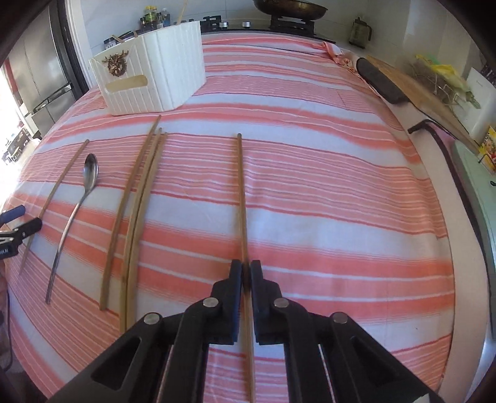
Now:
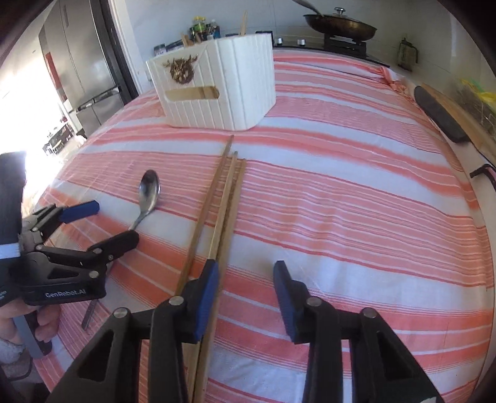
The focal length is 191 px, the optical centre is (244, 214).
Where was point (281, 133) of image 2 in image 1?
[204, 107]
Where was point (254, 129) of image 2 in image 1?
[181, 107]
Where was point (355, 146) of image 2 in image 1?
[275, 110]
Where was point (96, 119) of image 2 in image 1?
[51, 118]
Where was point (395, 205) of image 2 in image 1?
[311, 157]
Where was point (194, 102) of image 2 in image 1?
[129, 91]
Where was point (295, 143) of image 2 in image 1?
[215, 114]
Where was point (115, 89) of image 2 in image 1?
[68, 86]
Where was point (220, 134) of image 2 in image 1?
[151, 115]
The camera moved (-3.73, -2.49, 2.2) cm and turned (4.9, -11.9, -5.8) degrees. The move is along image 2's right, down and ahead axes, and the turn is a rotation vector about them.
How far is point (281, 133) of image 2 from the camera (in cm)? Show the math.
Match in image 1: (204, 107)
Lens distortion: too large to triangulate
Depth by eye ≈ 21.7 cm
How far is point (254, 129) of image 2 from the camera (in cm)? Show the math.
Match in image 1: (181, 107)
Lens distortion: too large to triangulate
Depth by eye ≈ 22.8 cm
